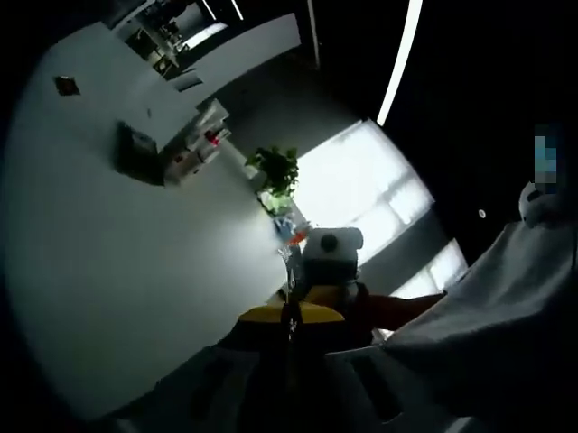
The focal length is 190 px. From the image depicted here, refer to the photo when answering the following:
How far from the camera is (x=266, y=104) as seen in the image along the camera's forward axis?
2774mm

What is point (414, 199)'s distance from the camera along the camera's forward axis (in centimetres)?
242.6

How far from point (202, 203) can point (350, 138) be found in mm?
2761

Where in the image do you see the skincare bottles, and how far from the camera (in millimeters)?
(200, 144), 345 millimeters

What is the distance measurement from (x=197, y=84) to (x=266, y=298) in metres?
1.995

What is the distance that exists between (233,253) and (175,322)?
26.8 cm

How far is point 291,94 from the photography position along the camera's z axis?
2.762 meters

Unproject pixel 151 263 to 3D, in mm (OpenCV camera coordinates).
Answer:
(-184, 62, 194)

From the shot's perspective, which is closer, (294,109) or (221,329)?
(221,329)

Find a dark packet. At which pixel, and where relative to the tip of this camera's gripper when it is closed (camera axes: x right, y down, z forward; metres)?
(137, 153), offset (-0.291, -0.169, 0.136)

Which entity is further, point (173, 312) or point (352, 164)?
point (352, 164)

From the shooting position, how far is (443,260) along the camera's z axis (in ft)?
7.342

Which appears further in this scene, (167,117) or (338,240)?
(167,117)

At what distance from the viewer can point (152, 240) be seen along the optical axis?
218 mm

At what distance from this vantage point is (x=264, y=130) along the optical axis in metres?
2.770

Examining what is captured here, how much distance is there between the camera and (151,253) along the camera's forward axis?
0.204m

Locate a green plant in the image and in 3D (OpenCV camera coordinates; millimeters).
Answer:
(278,167), at (-93, -324, 1235)

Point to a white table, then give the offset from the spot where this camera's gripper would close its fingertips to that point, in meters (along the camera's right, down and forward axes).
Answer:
[135,271], offset (-0.182, 0.015, 0.038)

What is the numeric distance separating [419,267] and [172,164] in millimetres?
3003

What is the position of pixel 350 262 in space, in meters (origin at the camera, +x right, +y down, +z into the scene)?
(0.078, 0.061, 0.244)

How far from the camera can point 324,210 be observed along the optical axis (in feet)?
8.553
